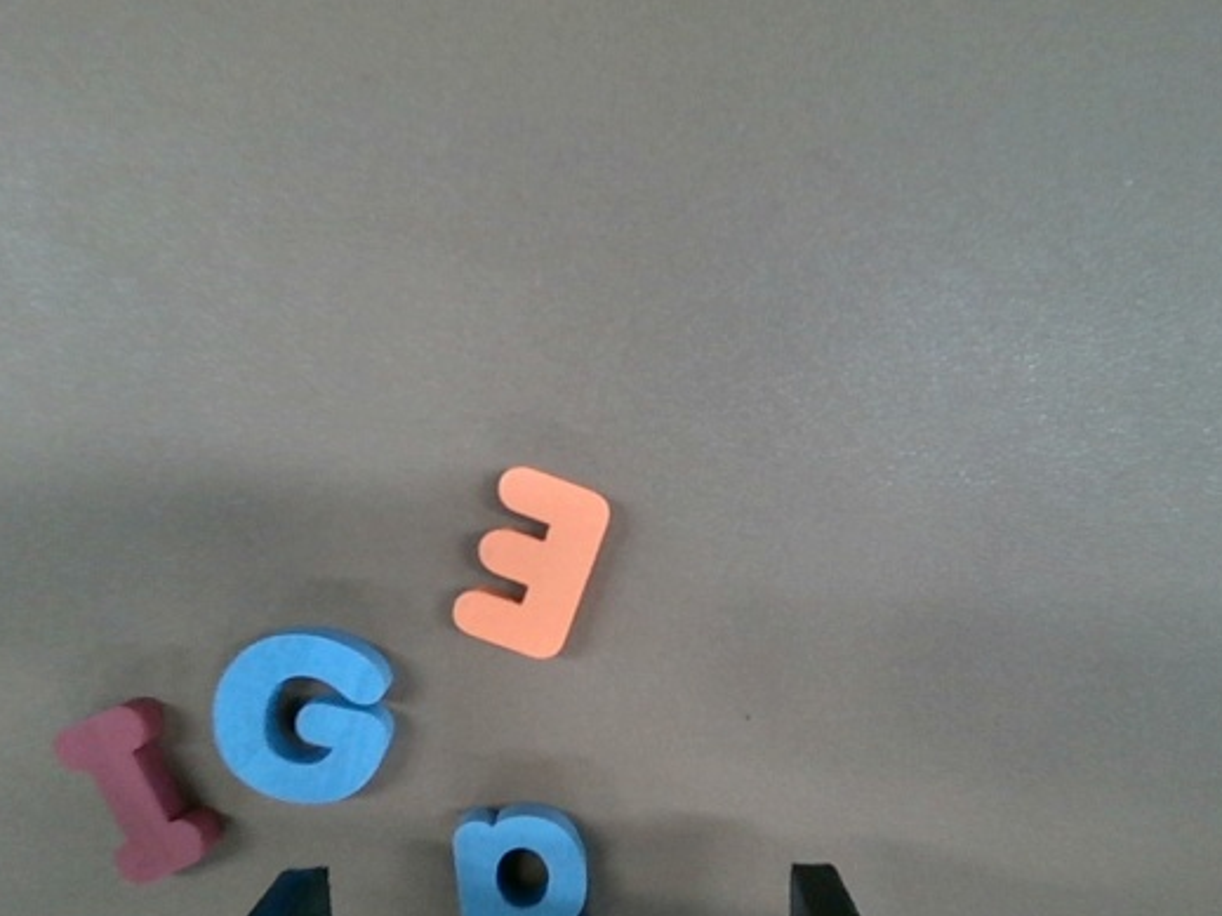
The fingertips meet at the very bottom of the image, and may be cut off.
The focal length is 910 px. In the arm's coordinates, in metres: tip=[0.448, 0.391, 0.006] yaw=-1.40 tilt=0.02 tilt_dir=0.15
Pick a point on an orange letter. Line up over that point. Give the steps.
Orange letter: at (535, 561)
Where the gripper would land: (561, 886)
Error right in the picture ≈ -0.004 m
Error up in the picture ≈ 0.061 m
Picture right, in the arm's axes = (cos(yaw), sin(yaw)) = (cos(-1.40), sin(-1.40)) = (0.170, -0.985)
Picture up, in the arm's axes = (-sin(yaw), cos(yaw)) = (0.985, 0.170)
Move = error right × picture right + error up × picture up = -0.004 × (0.170, -0.985) + 0.061 × (0.985, 0.170) = (0.059, 0.014) m
Target = tip + move = (0.448, 0.391) + (0.059, 0.014) = (0.507, 0.405) m
Distance to move = √(0.059² + 0.014²) = 0.061 m
Already lined up (within 0.02 m)? 0.061 ≥ 0.02, so no
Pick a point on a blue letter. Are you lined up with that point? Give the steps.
Blue letter: at (304, 717)
Where the gripper would land: (561, 886)
Error right in the picture ≈ -0.045 m
Error up in the picture ≈ 0.033 m
Picture right, in the arm's axes = (cos(yaw), sin(yaw)) = (cos(-1.40), sin(-1.40)) = (0.170, -0.985)
Picture up, in the arm's axes = (-sin(yaw), cos(yaw)) = (0.985, 0.170)
Move = error right × picture right + error up × picture up = -0.045 × (0.170, -0.985) + 0.033 × (0.985, 0.170) = (0.025, 0.050) m
Target = tip + move = (0.448, 0.391) + (0.025, 0.050) = (0.473, 0.441) m
Distance to move = √(0.025² + 0.050²) = 0.056 m
Lined up (within 0.02 m)? 0.056 ≥ 0.02, so no
